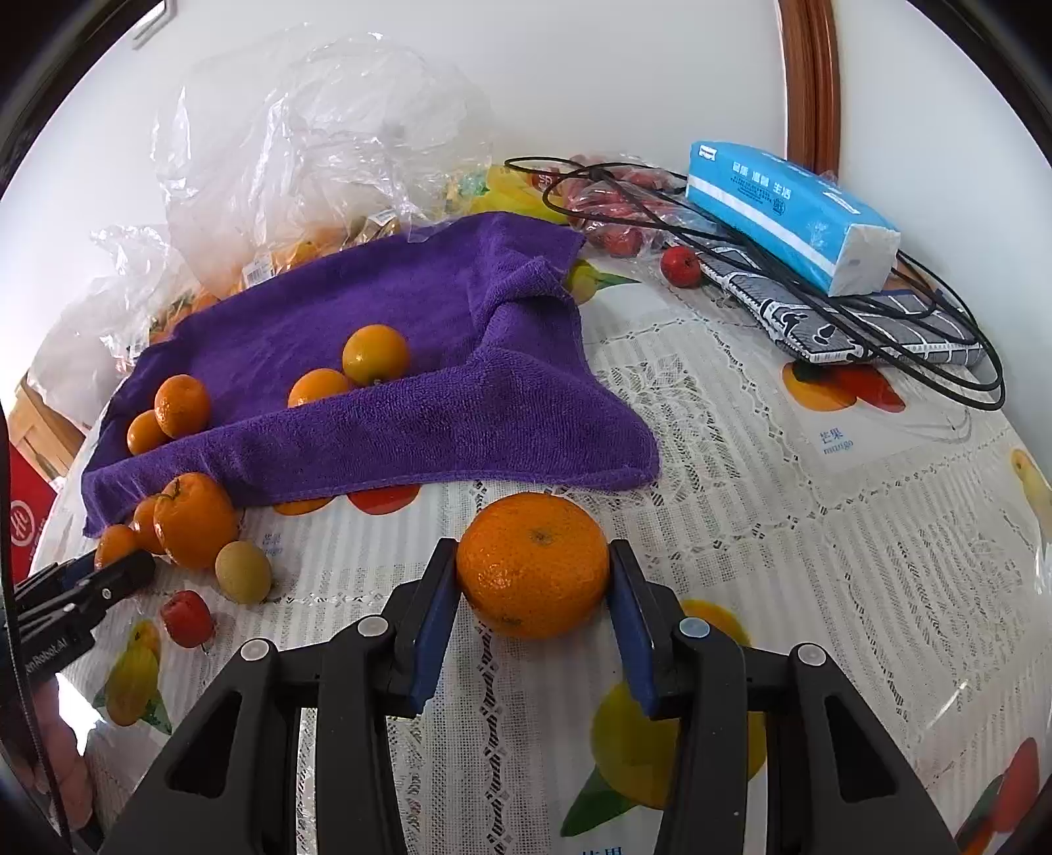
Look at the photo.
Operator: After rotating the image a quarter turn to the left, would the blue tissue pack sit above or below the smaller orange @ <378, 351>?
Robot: above
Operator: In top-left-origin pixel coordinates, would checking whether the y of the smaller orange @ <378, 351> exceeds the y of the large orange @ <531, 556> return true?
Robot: no
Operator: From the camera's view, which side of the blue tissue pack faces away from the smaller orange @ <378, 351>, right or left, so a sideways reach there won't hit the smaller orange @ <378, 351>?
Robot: right
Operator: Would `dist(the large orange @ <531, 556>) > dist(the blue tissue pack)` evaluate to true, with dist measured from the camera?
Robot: no
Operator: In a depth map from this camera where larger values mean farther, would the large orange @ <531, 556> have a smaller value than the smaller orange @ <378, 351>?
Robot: yes
